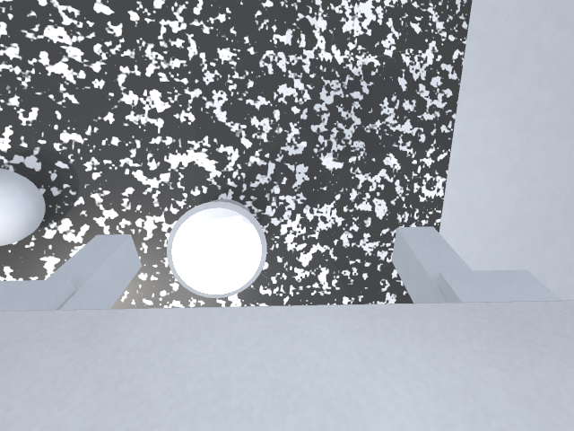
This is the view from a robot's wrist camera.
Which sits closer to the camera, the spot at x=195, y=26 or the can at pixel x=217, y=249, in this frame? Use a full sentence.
In this photo, of the spot at x=195, y=26 and the can at pixel x=217, y=249, the one closer to the camera is the can at pixel x=217, y=249.
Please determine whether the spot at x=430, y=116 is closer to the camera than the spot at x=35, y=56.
no
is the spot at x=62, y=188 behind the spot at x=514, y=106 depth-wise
no
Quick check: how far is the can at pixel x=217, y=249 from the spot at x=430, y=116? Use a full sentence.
A straight line from the can at pixel x=217, y=249 to the spot at x=430, y=116 would be 30.4 centimeters long.
